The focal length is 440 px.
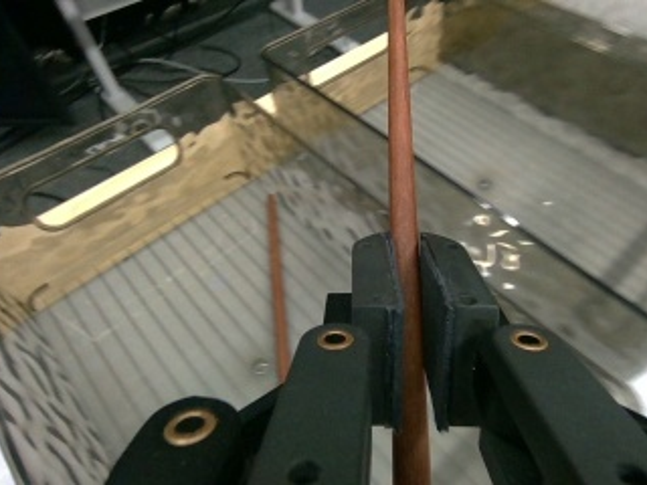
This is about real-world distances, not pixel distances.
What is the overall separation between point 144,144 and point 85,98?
1.508m

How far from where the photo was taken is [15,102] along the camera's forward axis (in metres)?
1.254

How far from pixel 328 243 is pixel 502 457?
205mm

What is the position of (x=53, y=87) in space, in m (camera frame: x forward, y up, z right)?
(1.213, 0.405, -0.701)

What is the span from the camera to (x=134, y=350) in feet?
0.796

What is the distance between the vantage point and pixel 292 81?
252 mm

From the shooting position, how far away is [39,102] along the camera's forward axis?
123.8 centimetres

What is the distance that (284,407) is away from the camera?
0.182ft

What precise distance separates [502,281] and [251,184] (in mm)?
176

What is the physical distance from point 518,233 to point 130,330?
0.677 ft

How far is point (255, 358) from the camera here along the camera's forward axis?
23.2cm

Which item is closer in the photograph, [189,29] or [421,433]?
[421,433]

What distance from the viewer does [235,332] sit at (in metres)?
0.242

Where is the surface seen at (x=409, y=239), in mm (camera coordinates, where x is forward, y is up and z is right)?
(91, 1, 18)

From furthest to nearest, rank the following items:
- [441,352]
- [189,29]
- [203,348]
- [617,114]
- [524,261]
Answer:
[189,29], [617,114], [203,348], [524,261], [441,352]

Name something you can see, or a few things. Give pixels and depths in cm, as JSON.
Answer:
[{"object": "brown chopstick", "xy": [401, 152], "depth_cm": 9.9}]

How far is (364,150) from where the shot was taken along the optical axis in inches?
9.16

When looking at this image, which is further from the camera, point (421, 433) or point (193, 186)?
point (193, 186)
